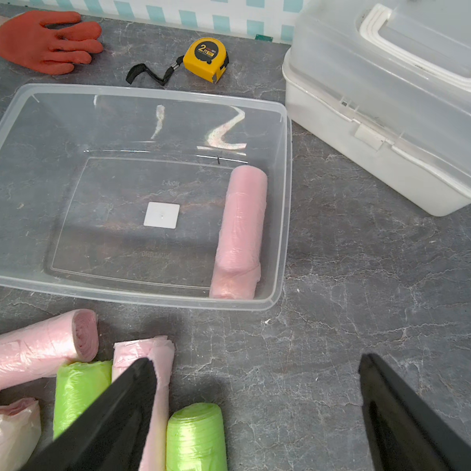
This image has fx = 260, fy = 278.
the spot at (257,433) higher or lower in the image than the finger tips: lower
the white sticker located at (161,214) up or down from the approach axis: down
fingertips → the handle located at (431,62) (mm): 300
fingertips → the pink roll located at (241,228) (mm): 196
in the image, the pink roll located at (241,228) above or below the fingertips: above
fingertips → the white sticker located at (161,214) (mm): 277
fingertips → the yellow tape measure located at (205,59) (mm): 416
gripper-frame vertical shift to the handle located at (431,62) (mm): 108 up
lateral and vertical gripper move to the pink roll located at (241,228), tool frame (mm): 16 to the left / 38 down
